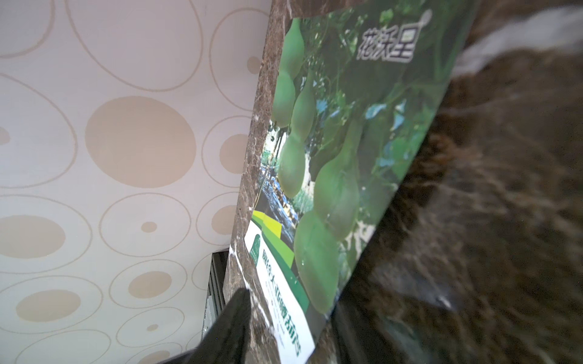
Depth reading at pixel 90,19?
0.177 m.

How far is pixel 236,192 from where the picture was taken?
0.324 m.

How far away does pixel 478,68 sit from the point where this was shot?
0.055 m.

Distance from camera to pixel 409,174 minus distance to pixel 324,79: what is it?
-0.033 m.

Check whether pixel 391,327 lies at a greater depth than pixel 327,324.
No.

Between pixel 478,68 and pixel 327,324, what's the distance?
0.107 m.

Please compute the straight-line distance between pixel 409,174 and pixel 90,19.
0.273 m.

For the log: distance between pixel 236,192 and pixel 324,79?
0.252 m.

